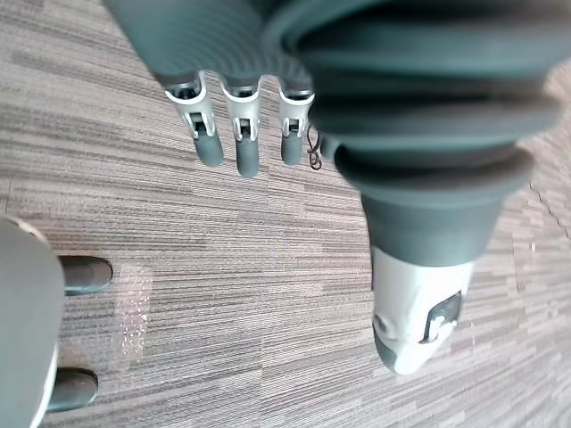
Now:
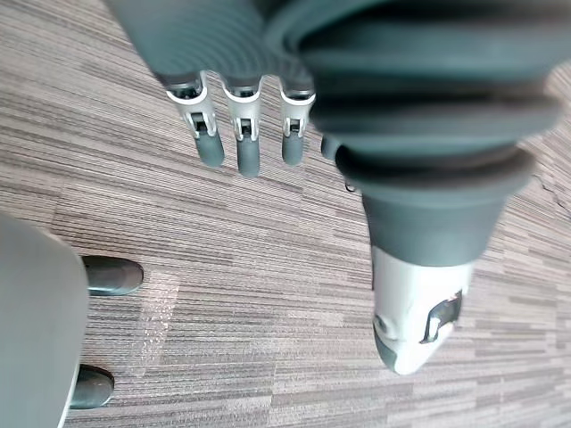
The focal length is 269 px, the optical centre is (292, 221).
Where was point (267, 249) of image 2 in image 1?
[240, 230]
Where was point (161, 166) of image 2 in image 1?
[115, 156]
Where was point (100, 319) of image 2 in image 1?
[73, 320]
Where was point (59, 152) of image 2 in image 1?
[0, 151]
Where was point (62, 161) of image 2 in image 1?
[4, 161]
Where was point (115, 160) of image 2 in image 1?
[64, 155]
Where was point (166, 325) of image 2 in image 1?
[145, 317]
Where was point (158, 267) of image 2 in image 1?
[127, 261]
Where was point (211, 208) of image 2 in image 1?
[175, 195]
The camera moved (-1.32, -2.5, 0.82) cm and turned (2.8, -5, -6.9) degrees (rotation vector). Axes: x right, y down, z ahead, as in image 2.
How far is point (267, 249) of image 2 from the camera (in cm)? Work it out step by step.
In image 1: (240, 230)
Lens distortion: small
Without the rotation = (240, 230) rotated by (-2.8, 5, 6.9) degrees = (262, 238)
Shift in y = 238 - 249 = -11 px
Pixels from centre = 238 - 221 = 17 px
Depth = (focal length * move down - pixels from centre * move ahead) / shift = (269 * (-2.5) - 17 * 0.82) / (-11) = (-672.5 - 13.94) / (-11) = -686.44 / (-11) = 62.4 cm
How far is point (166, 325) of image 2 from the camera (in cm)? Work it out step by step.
In image 1: (145, 317)
Lens distortion: small
Without the rotation = (145, 317) rotated by (-2.8, 5, 6.9) degrees = (161, 311)
Shift in y = 311 - 325 = -14 px
Pixels from centre = 311 - 221 = 90 px
Depth = (focal length * move down - pixels from centre * move ahead) / shift = (269 * (-2.5) - 90 * 0.82) / (-14) = (-672.5 - 73.8) / (-14) = -746.3 / (-14) = 53.3 cm
